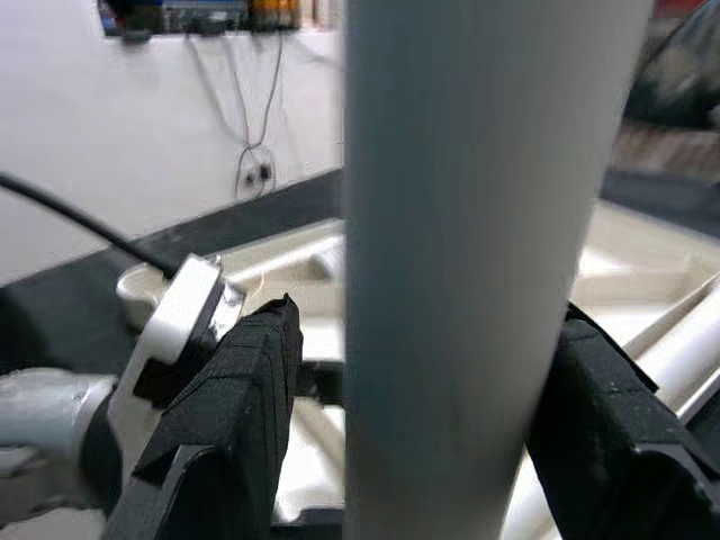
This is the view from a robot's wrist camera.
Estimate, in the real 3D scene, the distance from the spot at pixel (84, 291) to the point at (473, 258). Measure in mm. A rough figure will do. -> about 478 mm
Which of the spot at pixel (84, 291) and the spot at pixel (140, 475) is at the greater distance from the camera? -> the spot at pixel (84, 291)
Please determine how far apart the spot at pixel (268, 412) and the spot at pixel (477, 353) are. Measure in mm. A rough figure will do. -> about 36 mm
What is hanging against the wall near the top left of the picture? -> Thin dark cables are hanging down the wall.
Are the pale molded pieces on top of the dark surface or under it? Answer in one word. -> On
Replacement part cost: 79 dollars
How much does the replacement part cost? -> The replacement part costs 79 dollars.
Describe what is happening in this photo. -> Two black gripper fingers are on either side of a large, smooth grey-white object that fills the middle of the view. Behind it are pale, cream-coloured molded pieces on a dark surface. A white wall with cables hanging down it is in the background.
